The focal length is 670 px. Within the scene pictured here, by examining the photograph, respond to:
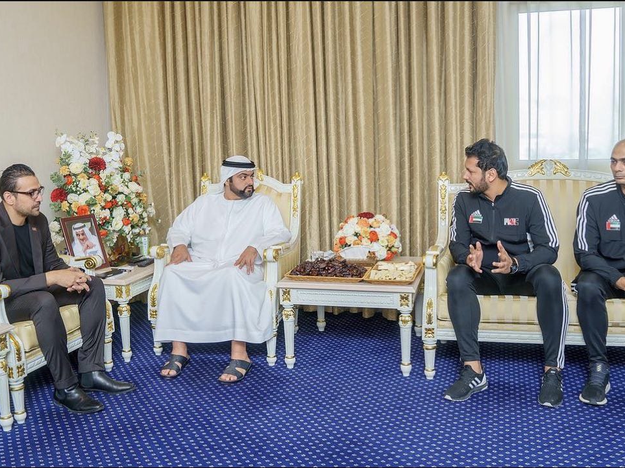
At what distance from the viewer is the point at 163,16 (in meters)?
5.18

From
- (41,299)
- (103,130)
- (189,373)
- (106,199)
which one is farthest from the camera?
(103,130)

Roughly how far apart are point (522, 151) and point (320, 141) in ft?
4.64

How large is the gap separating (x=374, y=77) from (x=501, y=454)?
2875 mm

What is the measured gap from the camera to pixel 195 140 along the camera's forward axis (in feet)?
16.9

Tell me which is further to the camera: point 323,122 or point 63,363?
point 323,122

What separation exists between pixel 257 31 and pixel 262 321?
2.25 metres

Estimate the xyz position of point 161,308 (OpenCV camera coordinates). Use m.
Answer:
(-0.88, 0.44, 3.88)

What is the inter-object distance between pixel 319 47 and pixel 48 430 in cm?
310

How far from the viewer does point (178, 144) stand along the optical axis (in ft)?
17.4

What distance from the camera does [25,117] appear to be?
4.44 metres

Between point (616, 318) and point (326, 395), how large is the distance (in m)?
1.50

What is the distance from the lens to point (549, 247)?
3.51 meters

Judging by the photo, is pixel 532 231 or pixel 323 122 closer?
pixel 532 231

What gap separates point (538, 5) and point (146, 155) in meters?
3.07

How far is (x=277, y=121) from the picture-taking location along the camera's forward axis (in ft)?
16.2

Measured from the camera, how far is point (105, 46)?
5.36 metres

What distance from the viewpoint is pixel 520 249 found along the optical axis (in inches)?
142

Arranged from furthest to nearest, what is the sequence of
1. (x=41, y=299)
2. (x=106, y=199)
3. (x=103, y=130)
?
(x=103, y=130)
(x=106, y=199)
(x=41, y=299)

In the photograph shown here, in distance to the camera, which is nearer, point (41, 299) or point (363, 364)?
point (41, 299)

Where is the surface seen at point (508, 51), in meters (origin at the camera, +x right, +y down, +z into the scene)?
(1.33, -1.24, 4.56)

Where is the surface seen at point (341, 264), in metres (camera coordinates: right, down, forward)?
(0.17, 0.18, 3.94)

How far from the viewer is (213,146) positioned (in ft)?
16.8
